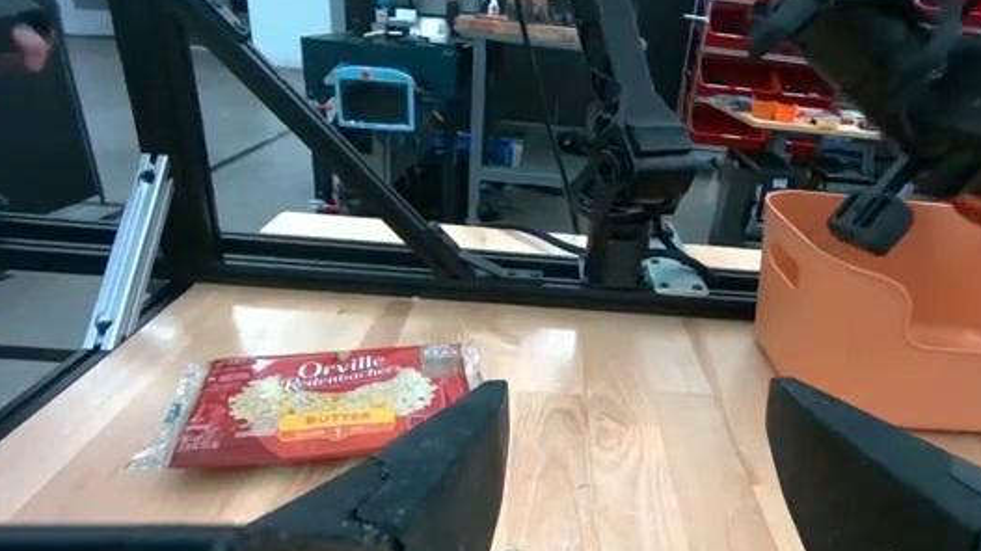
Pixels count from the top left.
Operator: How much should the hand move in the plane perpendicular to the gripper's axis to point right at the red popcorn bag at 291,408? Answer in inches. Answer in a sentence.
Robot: The planar move that aligns the end effector with the red popcorn bag at 291,408 is 6.8 inches to the left and 4.8 inches down.
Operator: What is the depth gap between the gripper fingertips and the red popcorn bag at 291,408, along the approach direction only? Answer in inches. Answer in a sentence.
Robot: The forward offset of the red popcorn bag at 291,408 from the gripper's fingertips along the tool axis is 7.8 inches.
